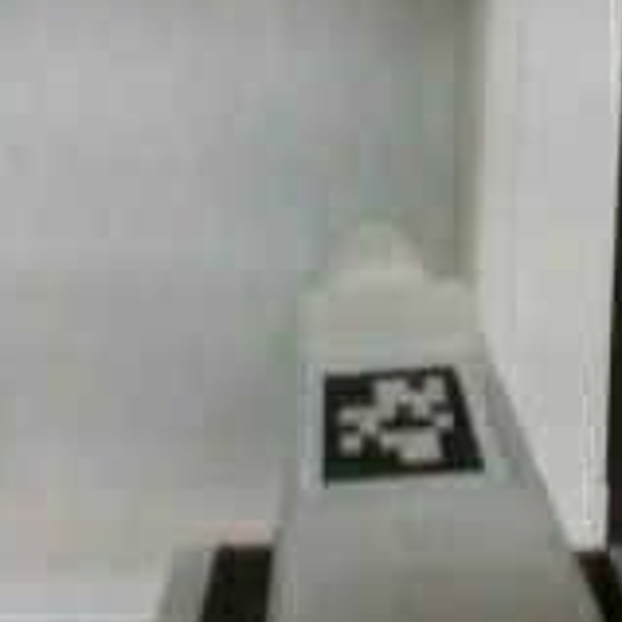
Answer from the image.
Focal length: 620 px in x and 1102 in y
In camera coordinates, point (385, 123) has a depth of 14.5 centimetres.
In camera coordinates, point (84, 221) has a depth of 15.0 centimetres.
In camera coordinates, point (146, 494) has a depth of 15.6 centimetres.
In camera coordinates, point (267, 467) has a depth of 15.6 centimetres.
